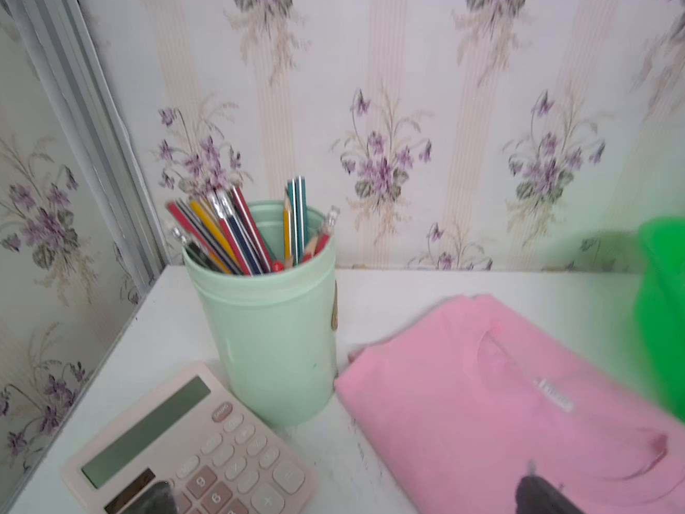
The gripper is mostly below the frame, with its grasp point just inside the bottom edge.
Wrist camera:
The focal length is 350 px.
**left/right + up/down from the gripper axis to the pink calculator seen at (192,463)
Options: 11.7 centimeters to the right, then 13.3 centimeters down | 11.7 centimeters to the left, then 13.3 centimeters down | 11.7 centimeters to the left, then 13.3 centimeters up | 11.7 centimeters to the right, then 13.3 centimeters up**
11.7 centimeters to the left, then 13.3 centimeters down

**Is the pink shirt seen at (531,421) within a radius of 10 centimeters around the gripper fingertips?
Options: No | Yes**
No

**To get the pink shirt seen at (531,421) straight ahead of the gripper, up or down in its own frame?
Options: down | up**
down

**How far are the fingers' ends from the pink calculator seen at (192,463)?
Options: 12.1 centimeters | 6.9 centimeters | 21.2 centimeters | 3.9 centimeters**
21.2 centimeters

